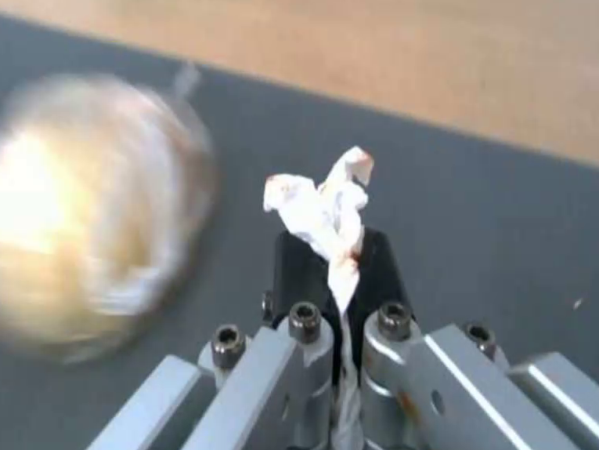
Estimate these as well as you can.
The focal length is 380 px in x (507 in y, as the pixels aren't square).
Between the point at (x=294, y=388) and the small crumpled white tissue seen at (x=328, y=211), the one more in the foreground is the point at (x=294, y=388).
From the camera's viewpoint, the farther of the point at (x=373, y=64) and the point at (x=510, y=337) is the point at (x=373, y=64).
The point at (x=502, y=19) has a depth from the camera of 30.5cm.
